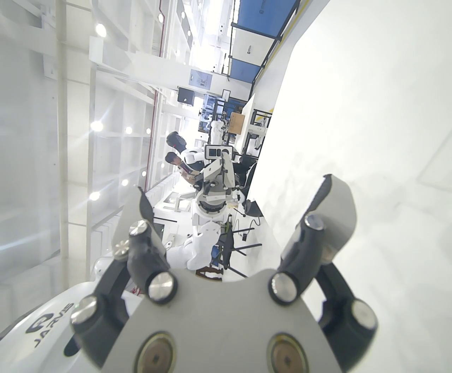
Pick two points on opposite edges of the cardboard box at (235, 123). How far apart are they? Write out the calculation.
Real size ≈ 22.4 cm
Endpoints: (233, 133), (238, 113)
Size in pixels = √((238 - 233)² + (133 - 113)²) = 21 px
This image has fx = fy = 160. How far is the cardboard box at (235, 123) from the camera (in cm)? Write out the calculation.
Depth = focal length · real size / size in pixels = 160 · 22.4 / 21 = 170.7 cm
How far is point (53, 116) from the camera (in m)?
2.864
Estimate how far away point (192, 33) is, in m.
4.741
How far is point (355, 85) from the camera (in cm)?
24.8
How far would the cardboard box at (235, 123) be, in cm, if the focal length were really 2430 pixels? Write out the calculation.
Depth = focal length · real size / size in pixels = 2430 · 22.4 / 21 = 2592.0 cm
